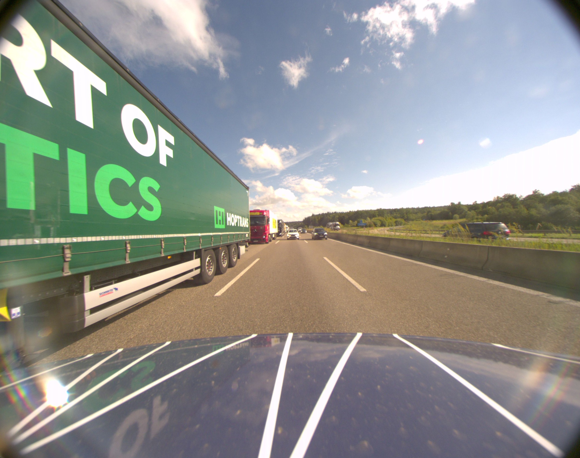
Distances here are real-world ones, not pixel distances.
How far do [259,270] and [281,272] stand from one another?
3.60ft

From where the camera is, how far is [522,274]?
5.79 m

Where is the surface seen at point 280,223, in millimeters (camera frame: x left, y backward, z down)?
(2274, -45118, -1756)

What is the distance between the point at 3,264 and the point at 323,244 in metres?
19.3

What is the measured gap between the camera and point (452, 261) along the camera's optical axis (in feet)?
27.2

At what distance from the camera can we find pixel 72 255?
7.33 ft

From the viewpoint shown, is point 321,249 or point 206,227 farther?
point 321,249

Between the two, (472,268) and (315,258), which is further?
(315,258)

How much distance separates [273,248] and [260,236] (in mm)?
4520

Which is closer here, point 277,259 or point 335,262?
point 335,262

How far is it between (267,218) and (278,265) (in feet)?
44.6

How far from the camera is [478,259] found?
23.8 ft

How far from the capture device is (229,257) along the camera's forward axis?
26.6 feet

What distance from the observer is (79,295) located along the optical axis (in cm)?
281

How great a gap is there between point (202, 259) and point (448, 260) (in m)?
9.53

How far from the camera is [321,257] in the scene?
11796mm

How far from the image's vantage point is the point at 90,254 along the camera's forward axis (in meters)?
2.44

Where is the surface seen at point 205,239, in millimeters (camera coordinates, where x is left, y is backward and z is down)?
(2460, -5857, 234)

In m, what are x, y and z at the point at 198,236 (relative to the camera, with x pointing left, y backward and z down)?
(2.36, -5.20, 0.12)

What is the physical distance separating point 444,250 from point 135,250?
1079cm

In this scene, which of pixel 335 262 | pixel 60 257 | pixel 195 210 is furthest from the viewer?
pixel 335 262

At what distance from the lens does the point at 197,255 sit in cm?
515

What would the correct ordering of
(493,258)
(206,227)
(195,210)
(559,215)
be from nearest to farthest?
(195,210), (206,227), (493,258), (559,215)
